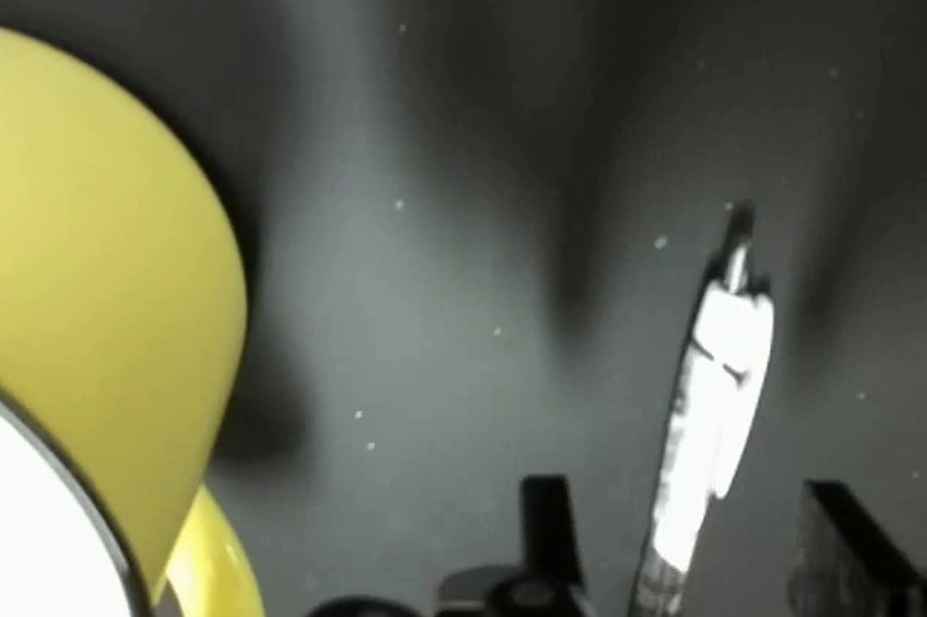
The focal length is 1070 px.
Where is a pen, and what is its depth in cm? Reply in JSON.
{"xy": [702, 434], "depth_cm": 20.6}
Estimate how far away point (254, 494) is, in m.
0.220
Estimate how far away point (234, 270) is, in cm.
18.2
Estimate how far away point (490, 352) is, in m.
0.201
